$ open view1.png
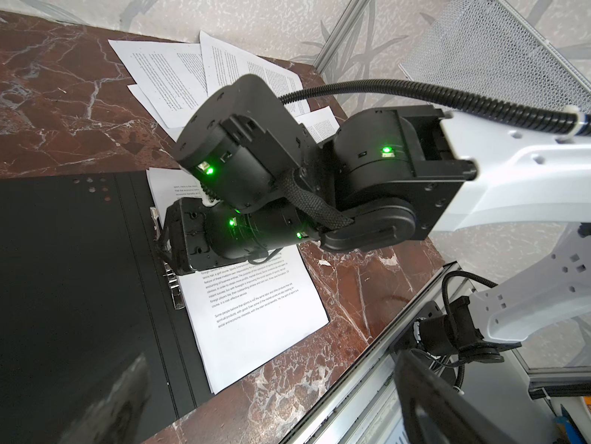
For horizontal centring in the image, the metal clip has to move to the right.
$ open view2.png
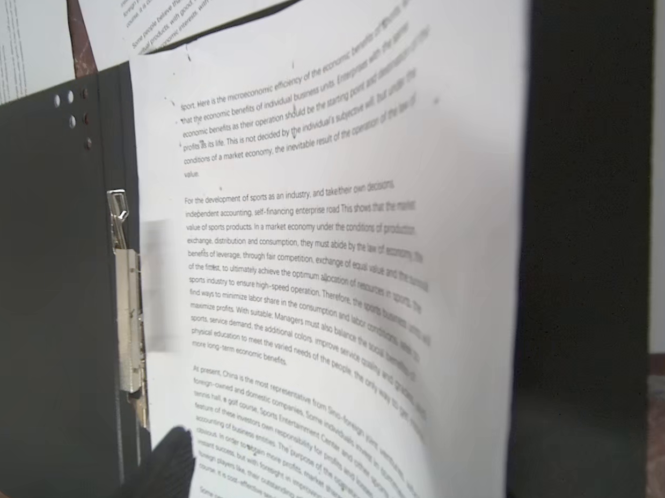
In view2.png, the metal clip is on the left.
